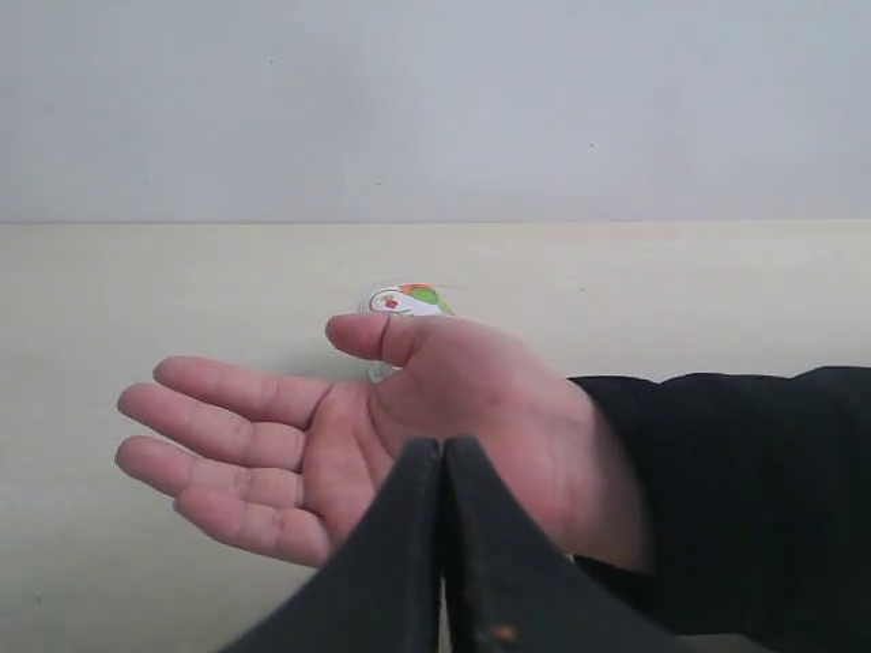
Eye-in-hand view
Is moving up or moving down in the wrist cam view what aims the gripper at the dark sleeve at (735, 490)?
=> down
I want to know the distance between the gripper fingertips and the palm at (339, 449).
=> roughly 11.5 centimeters
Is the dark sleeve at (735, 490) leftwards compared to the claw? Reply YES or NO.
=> NO
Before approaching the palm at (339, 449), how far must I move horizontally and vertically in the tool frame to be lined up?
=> 3.3 centimeters left, 5.4 centimeters down
